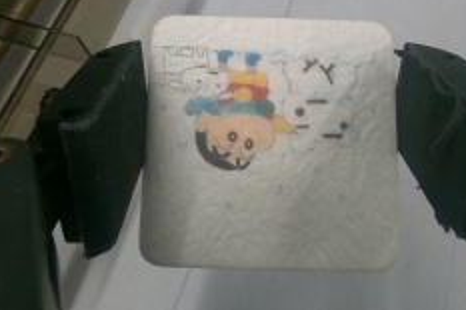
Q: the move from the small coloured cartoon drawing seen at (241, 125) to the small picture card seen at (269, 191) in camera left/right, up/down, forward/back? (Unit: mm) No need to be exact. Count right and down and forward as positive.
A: [6, 13, -2]
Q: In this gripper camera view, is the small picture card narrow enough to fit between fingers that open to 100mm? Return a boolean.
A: true
